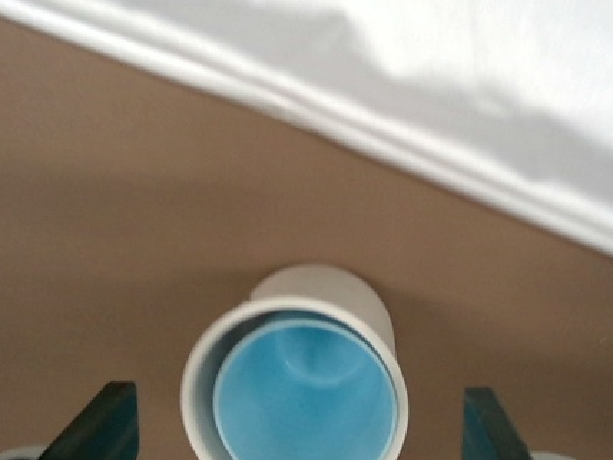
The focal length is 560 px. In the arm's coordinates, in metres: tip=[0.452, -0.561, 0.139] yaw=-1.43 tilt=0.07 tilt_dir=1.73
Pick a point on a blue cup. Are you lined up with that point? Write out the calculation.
Blue cup: pixel (305, 393)
Going straight down, the gripper lands at: (324, 336)
Error right in the picture ≈ -0.014 m
Error up in the picture ≈ -0.043 m
Picture right, in the arm's axes = (cos(yaw), sin(yaw)) = (cos(-1.43), sin(-1.43)) = (0.140, -0.990)
Picture up, in the arm's axes = (-sin(yaw), cos(yaw)) = (0.990, 0.140)
Move = error right * picture right + error up * picture up = -0.014 * (0.140, -0.990) + (-0.043) * (0.990, 0.140) = (-0.045, 0.008) m
Target = tip + move = (0.452, -0.561) + (-0.045, 0.008) = (0.407, -0.553) m
Distance to move = sqrt((-0.045)^2 + 0.008^2) = 0.046 m
Lined up (within 0.02 m)? 0.046 >= 0.02, so no
